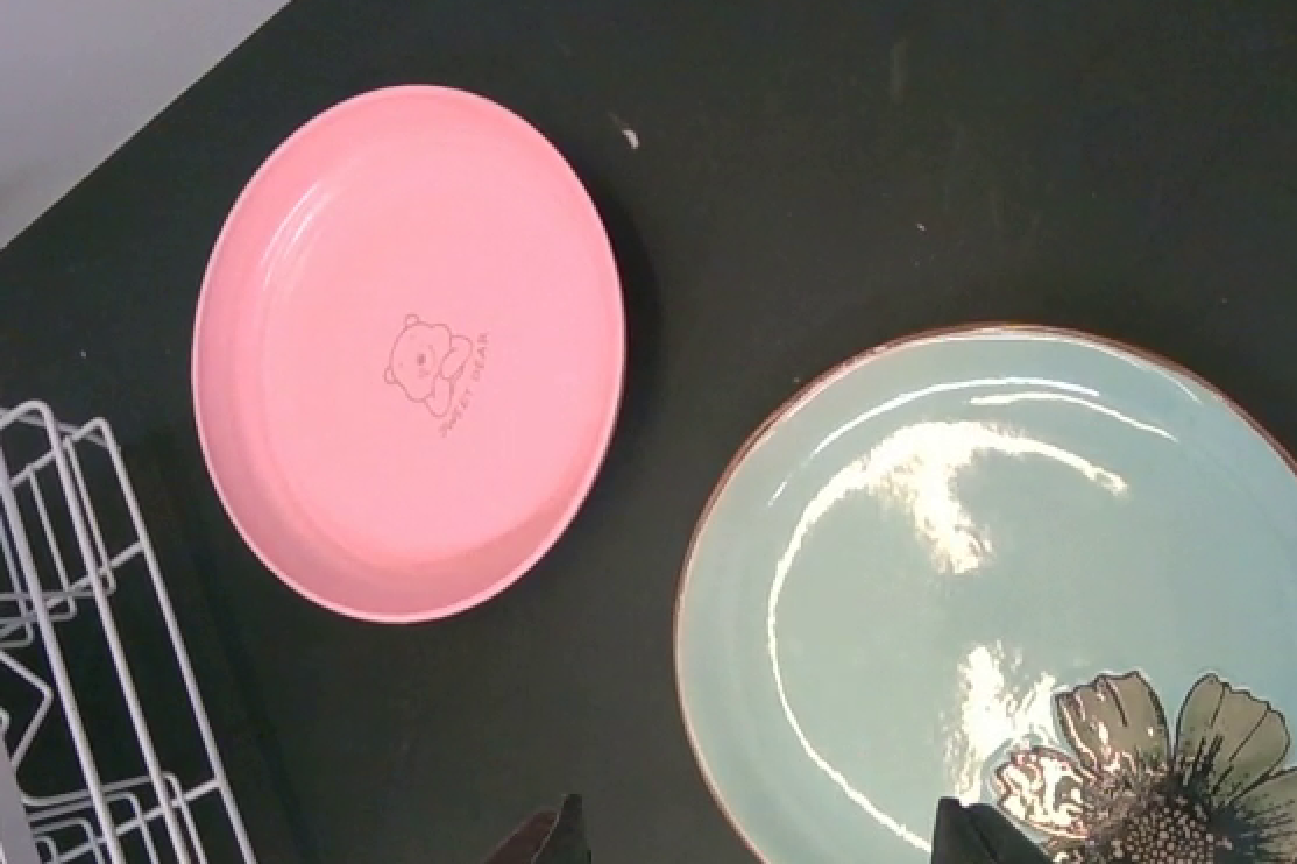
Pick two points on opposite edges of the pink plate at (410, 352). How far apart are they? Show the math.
Real span ≈ 19.9 cm
Edges: (408, 87), (408, 620)
Span in the image = 620 − 87 = 533 px
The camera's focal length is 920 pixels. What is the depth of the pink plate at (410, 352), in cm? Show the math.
Distance from the camera = focal length × real span / span in the image = 920 × 19.9 / 533 = 34.3 cm
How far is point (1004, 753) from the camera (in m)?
0.285
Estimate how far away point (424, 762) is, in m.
0.371
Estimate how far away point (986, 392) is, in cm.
27.9
